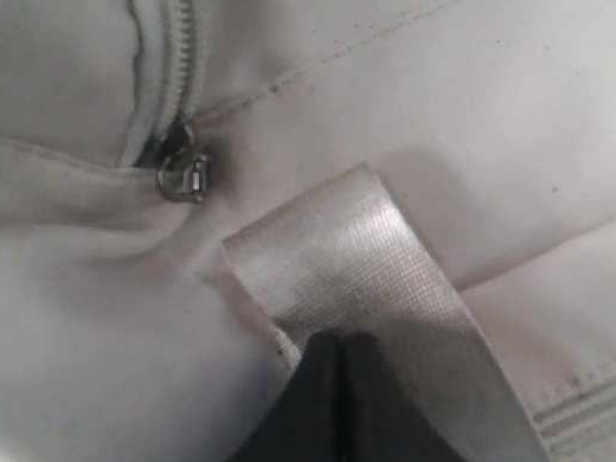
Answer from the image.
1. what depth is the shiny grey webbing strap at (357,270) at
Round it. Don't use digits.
twelve centimetres
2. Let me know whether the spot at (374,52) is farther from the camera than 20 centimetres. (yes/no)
no
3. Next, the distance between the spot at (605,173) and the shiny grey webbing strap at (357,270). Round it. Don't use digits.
six centimetres
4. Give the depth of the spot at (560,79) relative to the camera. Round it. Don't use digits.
thirteen centimetres
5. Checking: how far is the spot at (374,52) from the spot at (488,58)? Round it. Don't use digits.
three centimetres
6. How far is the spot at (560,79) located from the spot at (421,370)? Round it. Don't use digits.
seven centimetres
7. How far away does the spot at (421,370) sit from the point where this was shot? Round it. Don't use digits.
twelve centimetres
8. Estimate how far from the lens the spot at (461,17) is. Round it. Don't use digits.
thirteen centimetres
